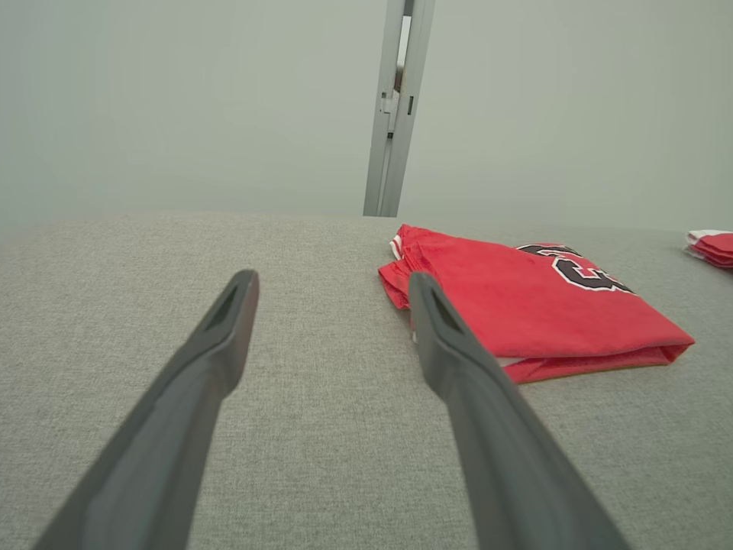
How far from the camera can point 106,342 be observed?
0.255 meters

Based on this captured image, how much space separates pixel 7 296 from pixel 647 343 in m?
0.523

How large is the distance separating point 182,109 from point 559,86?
0.755 meters

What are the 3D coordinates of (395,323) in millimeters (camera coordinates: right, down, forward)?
(23, 39, 312)

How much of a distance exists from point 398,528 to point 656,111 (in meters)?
1.016

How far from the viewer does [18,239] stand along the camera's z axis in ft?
1.225

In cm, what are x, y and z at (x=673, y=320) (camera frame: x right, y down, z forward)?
(28.5, 4.2, 37.4)

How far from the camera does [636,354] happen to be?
12.15 inches

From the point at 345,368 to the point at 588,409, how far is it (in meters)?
0.166

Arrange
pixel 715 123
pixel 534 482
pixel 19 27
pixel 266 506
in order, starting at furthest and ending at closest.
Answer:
pixel 715 123 → pixel 19 27 → pixel 266 506 → pixel 534 482

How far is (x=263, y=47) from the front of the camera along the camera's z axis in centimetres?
64.9

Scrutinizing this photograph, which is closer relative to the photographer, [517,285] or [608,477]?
[608,477]

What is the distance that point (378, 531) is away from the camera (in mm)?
192

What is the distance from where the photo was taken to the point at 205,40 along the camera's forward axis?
24.65 inches

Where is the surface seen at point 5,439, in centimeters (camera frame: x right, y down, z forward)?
(-20.8, 9.7, 18.7)

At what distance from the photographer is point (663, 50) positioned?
0.778 meters

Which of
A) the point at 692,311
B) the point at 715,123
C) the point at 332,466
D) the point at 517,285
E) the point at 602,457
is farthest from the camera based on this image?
the point at 715,123

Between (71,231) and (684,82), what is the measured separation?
1.165 metres

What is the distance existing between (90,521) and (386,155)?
2.640ft

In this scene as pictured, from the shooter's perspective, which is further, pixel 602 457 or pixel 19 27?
pixel 19 27

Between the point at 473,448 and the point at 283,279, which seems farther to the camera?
the point at 283,279

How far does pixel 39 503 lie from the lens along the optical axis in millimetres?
168

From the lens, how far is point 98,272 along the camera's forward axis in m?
0.326
